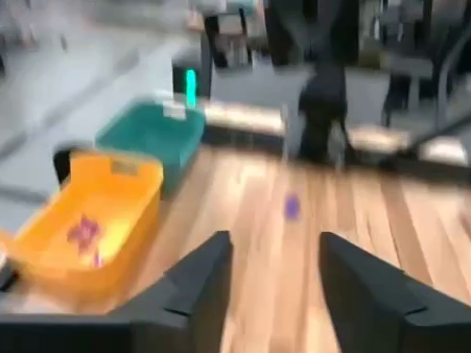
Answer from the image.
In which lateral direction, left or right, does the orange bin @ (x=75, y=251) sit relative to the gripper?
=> I'd say left.
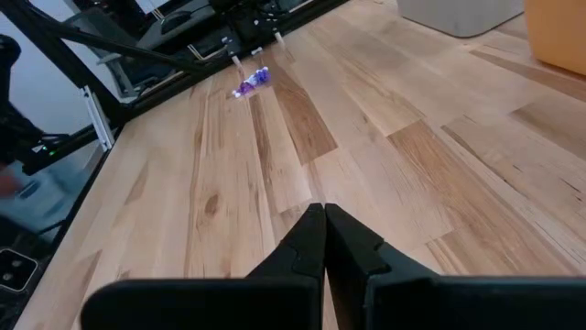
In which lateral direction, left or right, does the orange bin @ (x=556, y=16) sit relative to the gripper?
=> I'd say right.
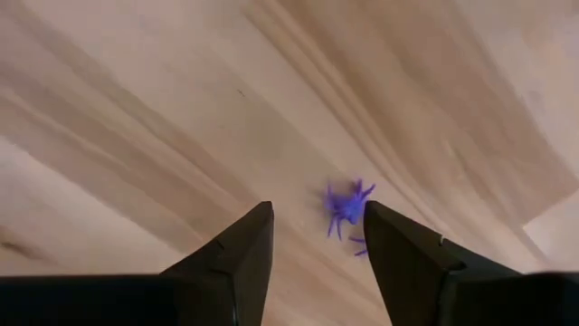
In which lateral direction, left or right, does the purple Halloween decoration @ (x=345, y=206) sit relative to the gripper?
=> I'd say right.
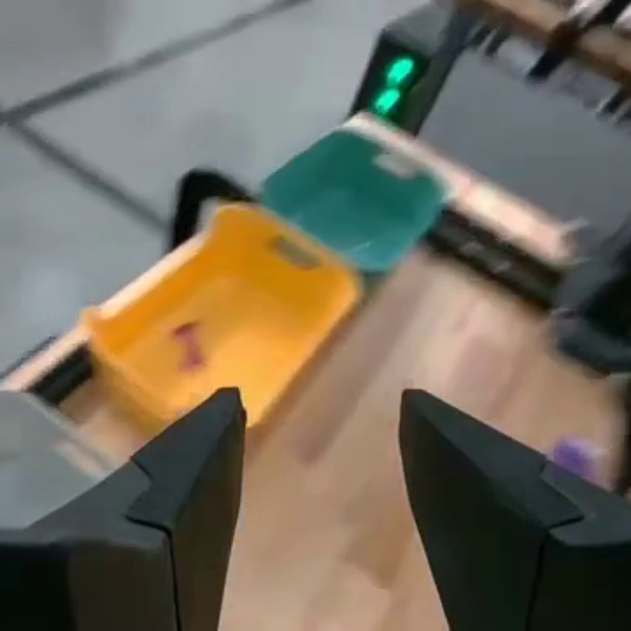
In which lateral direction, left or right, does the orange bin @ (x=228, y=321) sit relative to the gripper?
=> I'd say left.
